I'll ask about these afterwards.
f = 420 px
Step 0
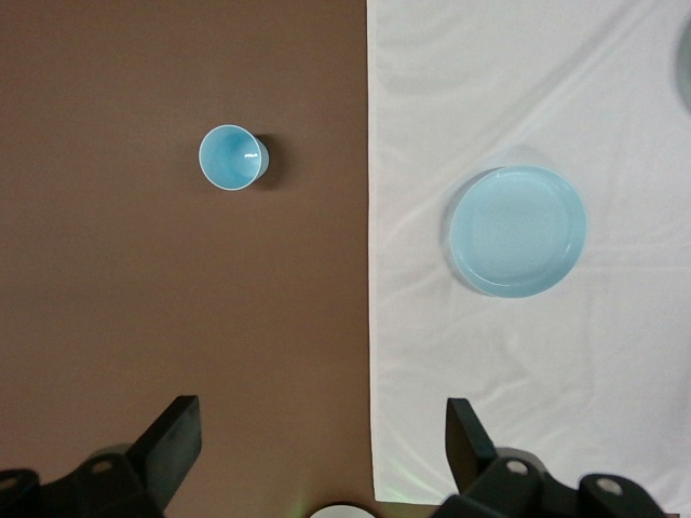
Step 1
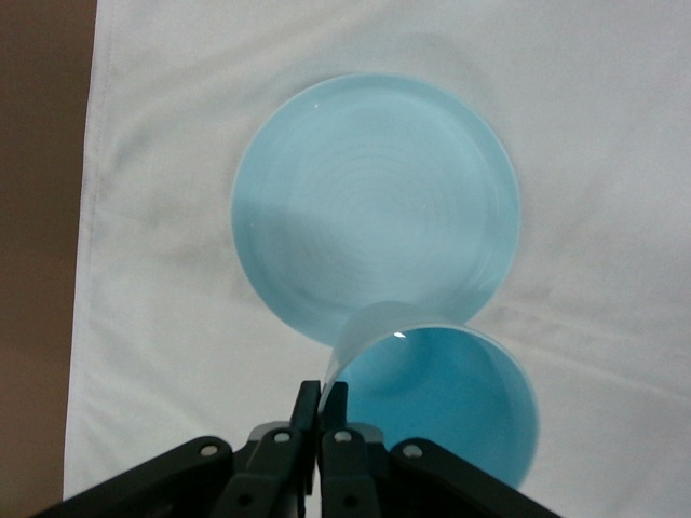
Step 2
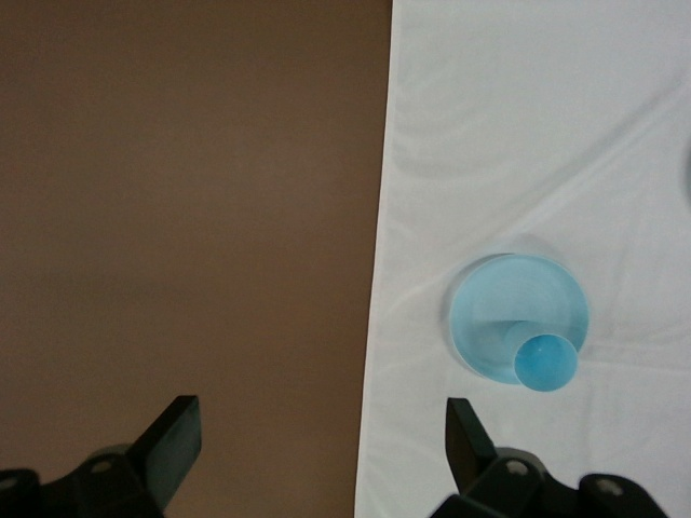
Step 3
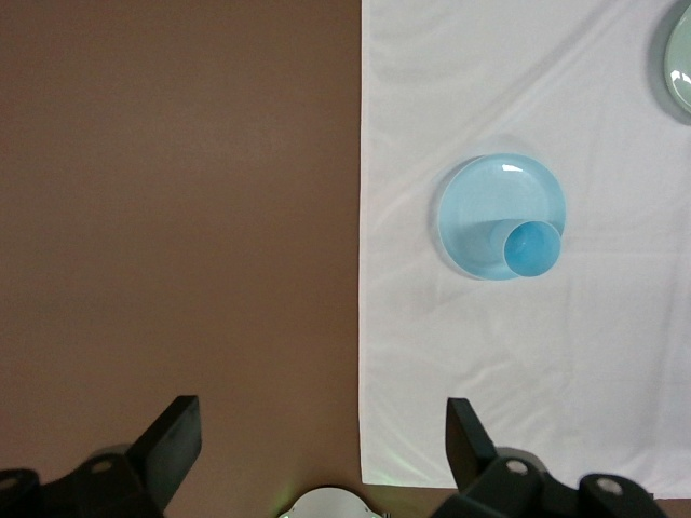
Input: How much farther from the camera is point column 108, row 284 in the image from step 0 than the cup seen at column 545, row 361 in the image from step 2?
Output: 10.3 centimeters.
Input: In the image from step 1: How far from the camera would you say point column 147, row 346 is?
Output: Around 33.8 centimeters.
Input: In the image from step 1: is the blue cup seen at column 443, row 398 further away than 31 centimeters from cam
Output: No.
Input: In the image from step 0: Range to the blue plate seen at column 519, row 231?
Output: Around 58.4 centimeters.
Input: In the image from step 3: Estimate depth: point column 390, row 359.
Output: Around 66.7 centimeters.
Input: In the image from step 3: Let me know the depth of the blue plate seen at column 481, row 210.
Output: Around 61.3 centimeters.
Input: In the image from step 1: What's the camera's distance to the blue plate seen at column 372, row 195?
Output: Around 27.7 centimeters.
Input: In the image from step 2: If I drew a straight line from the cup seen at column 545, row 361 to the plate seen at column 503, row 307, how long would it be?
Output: Around 9.2 centimeters.
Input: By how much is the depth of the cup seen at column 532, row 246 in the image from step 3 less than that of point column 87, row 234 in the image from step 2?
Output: 9.1 centimeters.
